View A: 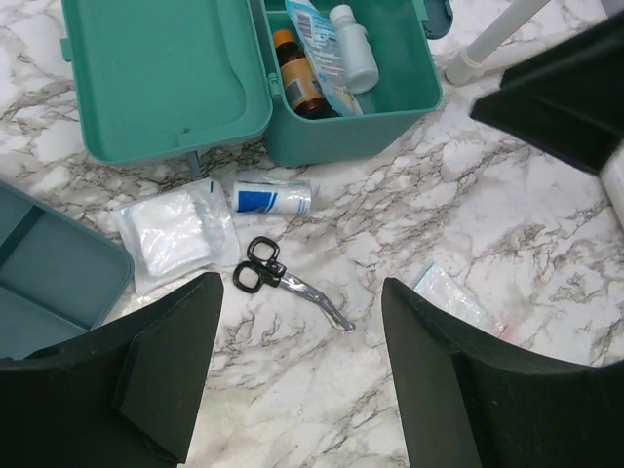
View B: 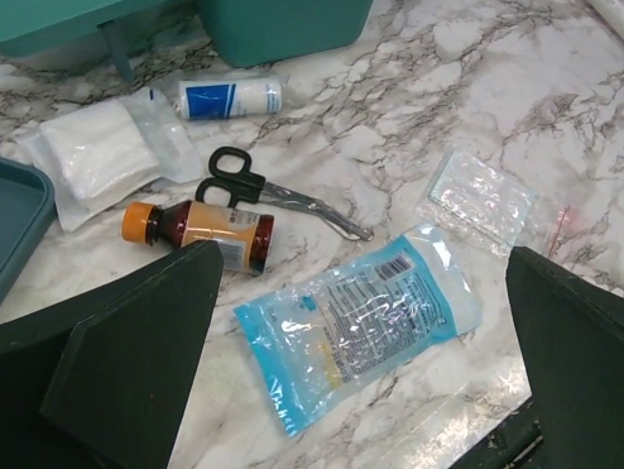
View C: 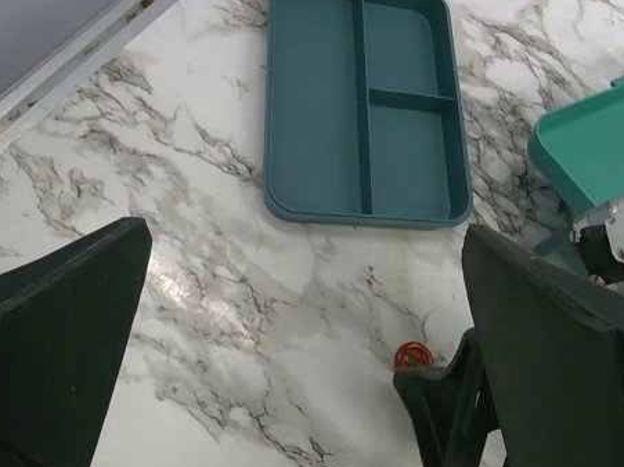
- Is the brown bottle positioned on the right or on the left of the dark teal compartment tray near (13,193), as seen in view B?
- Right.
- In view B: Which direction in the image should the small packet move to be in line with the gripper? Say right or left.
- Right.
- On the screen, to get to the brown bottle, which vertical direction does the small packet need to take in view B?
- Up.
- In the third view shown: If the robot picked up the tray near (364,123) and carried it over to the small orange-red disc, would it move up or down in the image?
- Down.
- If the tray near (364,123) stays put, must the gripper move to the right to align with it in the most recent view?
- Yes.
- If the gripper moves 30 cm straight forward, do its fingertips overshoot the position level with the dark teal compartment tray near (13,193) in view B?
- Yes.
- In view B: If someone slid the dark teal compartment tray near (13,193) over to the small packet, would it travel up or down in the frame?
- Down.
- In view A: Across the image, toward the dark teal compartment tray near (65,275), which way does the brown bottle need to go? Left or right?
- Left.
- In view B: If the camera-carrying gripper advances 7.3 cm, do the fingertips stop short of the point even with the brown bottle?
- Yes.
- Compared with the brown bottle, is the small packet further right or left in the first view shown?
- Left.
